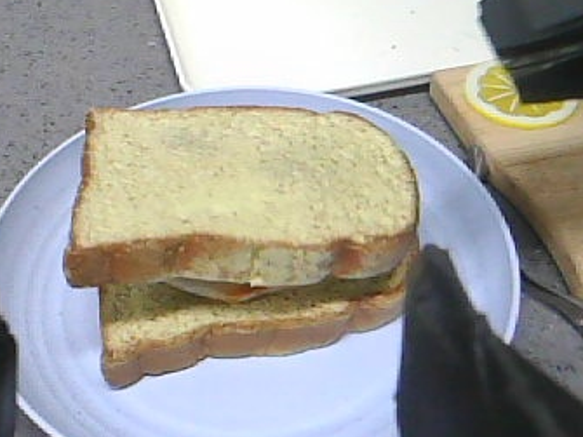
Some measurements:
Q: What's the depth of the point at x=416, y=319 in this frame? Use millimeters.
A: 113 millimeters
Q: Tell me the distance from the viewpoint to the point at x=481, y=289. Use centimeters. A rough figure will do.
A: 37 centimeters
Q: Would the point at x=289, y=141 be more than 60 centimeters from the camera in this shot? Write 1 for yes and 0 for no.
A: 0
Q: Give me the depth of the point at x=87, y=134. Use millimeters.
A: 381 millimeters
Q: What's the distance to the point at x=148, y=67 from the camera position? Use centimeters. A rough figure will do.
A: 51 centimeters
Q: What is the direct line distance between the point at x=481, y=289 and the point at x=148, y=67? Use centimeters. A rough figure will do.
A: 25 centimeters
